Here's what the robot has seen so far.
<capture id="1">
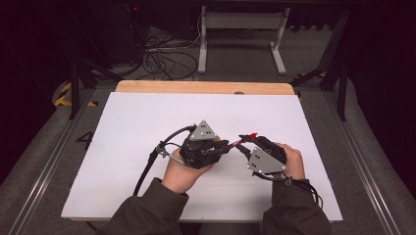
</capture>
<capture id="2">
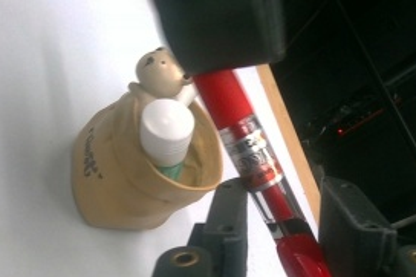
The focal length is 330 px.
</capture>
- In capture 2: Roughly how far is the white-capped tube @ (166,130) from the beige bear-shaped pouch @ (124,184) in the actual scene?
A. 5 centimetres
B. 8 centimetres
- A
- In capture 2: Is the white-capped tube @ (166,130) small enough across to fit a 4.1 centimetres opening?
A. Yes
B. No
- A
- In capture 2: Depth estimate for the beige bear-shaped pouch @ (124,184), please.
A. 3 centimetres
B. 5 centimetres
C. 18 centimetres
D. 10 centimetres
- C
